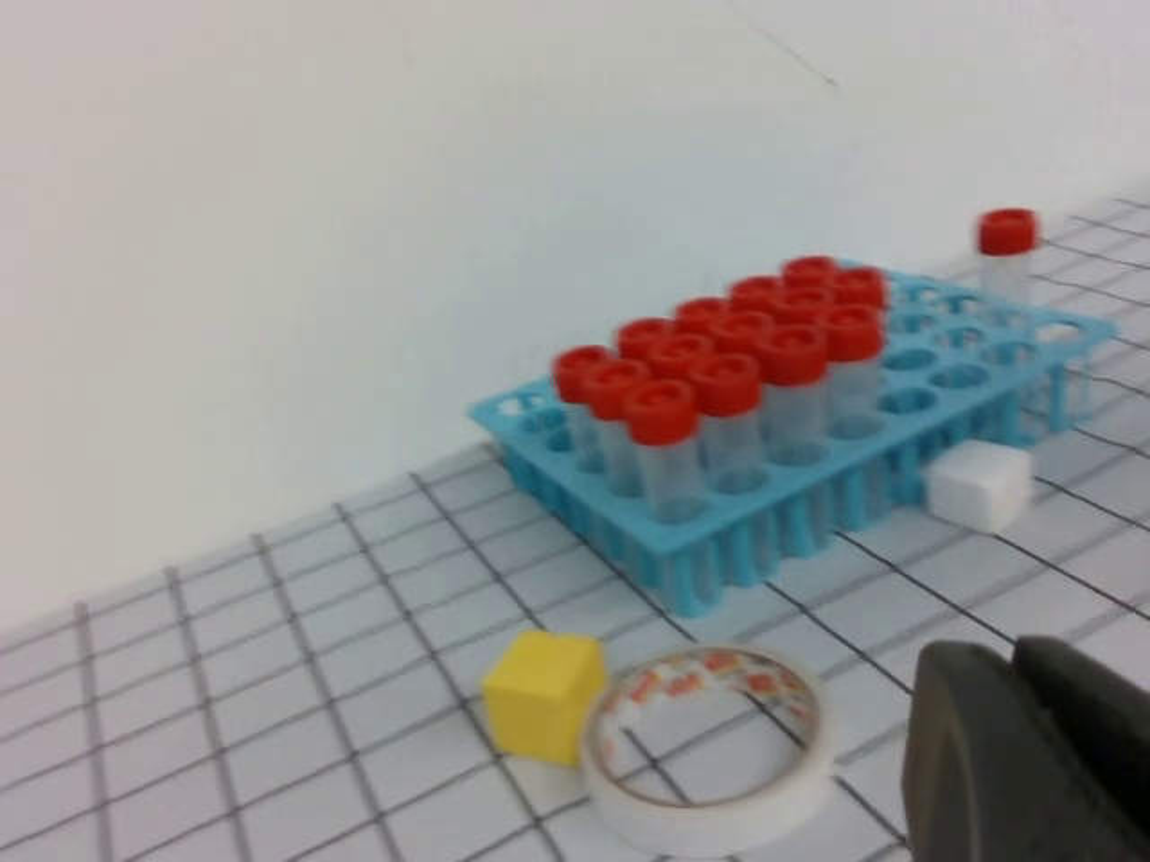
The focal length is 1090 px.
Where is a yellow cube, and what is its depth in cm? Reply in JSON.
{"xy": [541, 690], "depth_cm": 39.2}
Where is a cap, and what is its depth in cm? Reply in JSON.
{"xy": [660, 412], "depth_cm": 42.3}
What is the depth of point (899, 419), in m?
0.49
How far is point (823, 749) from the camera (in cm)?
36.5
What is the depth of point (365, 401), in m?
0.61
